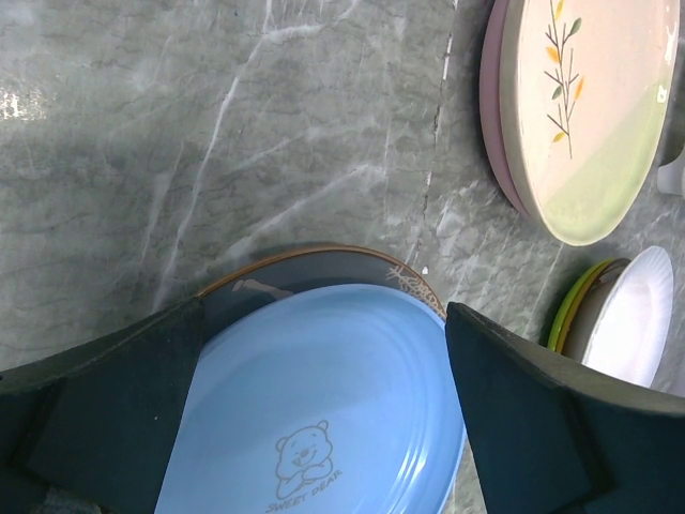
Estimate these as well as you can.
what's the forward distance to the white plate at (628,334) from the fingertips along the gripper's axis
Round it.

About 5 inches

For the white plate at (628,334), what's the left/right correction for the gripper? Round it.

Right by 11 inches

